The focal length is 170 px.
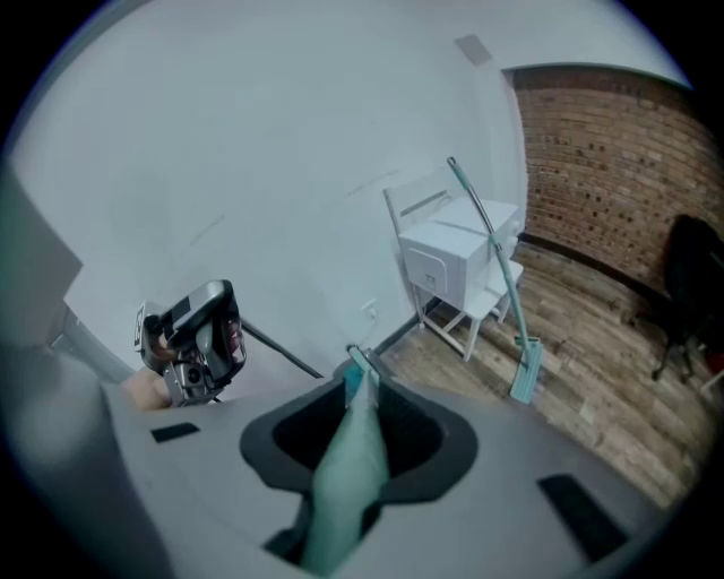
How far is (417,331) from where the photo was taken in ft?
3.577

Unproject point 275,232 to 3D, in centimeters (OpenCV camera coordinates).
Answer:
(-28.5, -19.4, 50.2)

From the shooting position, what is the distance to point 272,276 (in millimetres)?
555

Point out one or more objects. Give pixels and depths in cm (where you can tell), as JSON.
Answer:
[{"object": "white wall", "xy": [283, 169], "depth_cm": 43.0}, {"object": "leaning teal mop", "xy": [523, 379]}, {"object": "teal handle", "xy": [359, 413]}]

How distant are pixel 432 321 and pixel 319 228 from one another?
84.1cm

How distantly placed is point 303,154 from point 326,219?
9.06 inches

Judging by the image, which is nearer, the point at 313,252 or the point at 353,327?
the point at 313,252

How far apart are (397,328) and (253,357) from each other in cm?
80.6

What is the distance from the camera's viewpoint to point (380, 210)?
656mm

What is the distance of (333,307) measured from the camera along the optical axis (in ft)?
2.422

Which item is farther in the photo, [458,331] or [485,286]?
[458,331]

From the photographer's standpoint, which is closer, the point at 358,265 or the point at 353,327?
the point at 358,265

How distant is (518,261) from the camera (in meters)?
1.132

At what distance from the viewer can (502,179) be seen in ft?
3.046

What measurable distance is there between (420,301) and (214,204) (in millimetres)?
1041

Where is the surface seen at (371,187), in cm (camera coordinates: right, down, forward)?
(3.1, -40.1, 59.3)

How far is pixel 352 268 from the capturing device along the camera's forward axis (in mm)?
706

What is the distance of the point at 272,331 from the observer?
637 mm
